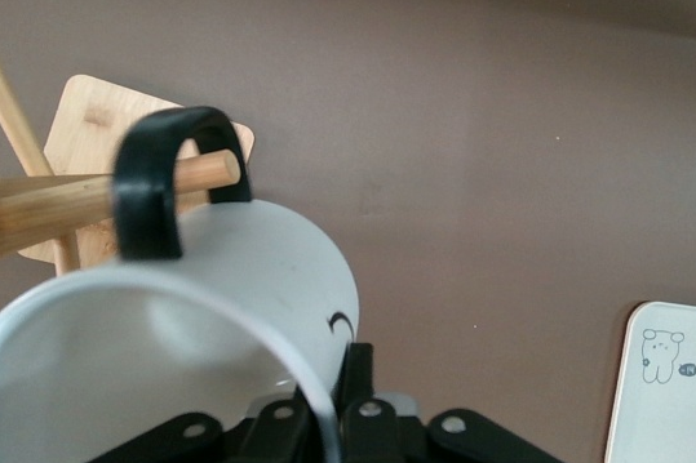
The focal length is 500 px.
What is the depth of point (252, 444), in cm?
10.3
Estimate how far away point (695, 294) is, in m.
0.594
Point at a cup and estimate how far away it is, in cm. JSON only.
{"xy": [224, 307], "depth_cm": 11.1}
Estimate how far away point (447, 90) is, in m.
0.510
